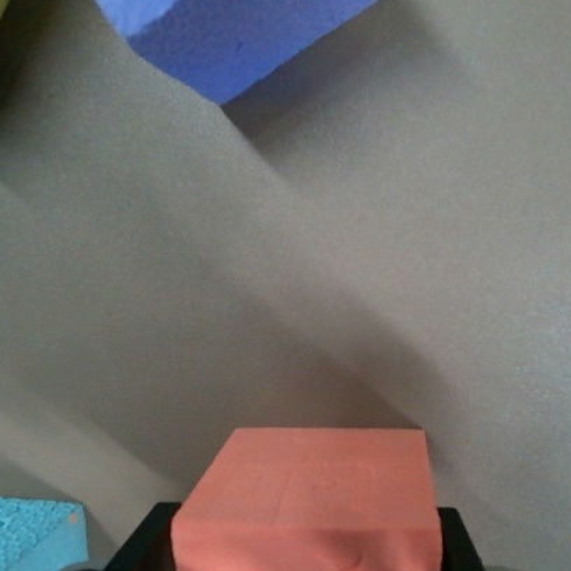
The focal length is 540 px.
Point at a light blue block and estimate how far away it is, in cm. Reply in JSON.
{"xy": [4, 543], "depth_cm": 17.0}
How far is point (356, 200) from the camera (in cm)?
16.2
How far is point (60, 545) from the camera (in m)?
0.182
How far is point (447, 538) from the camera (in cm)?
13.5
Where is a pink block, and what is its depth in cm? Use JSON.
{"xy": [305, 535], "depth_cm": 11.8}
